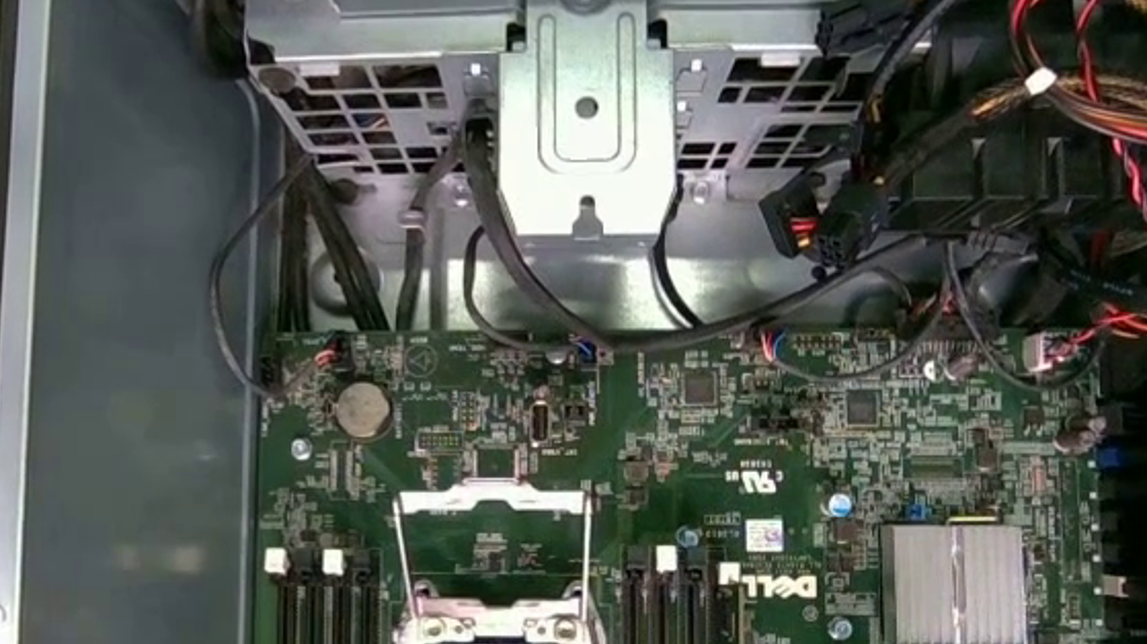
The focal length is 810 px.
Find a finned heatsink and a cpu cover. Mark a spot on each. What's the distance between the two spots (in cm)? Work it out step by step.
Finned heatsink: at (957, 583), depth ≈ 27.6 cm
Cpu cover: at (542, 501), depth ≈ 29.5 cm
Offset in the image plane ≈ 14.4 cm
Depth offset = 29.5 - 27.6 = 1.9 cm
Distance = √(offset in the image plane² + depth offset²) = √(14.4² + 1.9²) = 14.5 cm
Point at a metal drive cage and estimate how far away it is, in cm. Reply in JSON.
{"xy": [577, 74], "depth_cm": 22.2}
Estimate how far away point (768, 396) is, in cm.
29.4
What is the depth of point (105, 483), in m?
0.195
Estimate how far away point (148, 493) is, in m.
0.221
